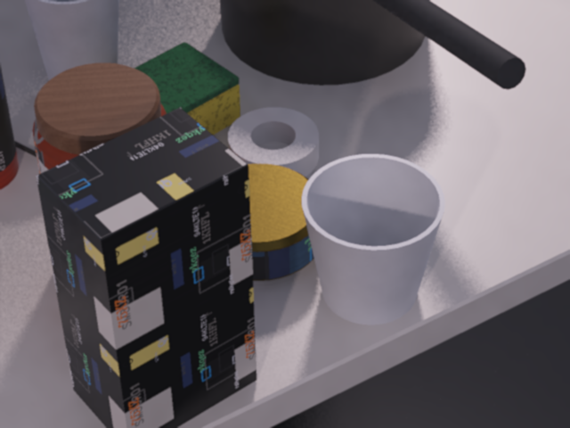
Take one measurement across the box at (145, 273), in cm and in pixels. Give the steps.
Physical span ≈ 11.0 cm
Opposite edges: (56, 289), (251, 255)
Span in the image = √((251 − 56)² + (289 − 255)²) = 198 px
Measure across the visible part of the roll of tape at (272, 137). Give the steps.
Physical span ≈ 6.6 cm
Opposite edges: (230, 128), (318, 147)
Span in the image = √((318 − 230)² + (147 − 128)²) = 90 px
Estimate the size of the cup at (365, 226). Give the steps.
Physical span ≈ 10.5 cm
Opposite edges: (337, 314), (388, 156)
Span in the image = √((388 − 337)² + (314 − 156)²) = 166 px
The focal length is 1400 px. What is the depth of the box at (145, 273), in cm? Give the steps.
Depth = focal length × physical span / span in the image = 1400 × 11.0 / 198 = 77.8 cm
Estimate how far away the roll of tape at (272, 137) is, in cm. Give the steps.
Depth = focal length × physical span / span in the image = 1400 × 6.6 / 90 = 102.7 cm
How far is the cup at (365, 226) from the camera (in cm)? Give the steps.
Depth = focal length × physical span / span in the image = 1400 × 10.5 / 166 = 88.6 cm
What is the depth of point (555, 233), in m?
0.945
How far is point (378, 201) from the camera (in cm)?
90.2
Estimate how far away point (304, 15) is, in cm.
102.5
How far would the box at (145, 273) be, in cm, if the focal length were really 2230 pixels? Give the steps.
Depth = focal length × physical span / span in the image = 2230 × 11.0 / 198 = 123.9 cm
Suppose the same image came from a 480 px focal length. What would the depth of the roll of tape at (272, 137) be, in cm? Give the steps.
Depth = focal length × physical span / span in the image = 480 × 6.6 / 90 = 35.2 cm
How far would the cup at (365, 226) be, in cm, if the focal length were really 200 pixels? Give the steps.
Depth = focal length × physical span / span in the image = 200 × 10.5 / 166 = 12.7 cm
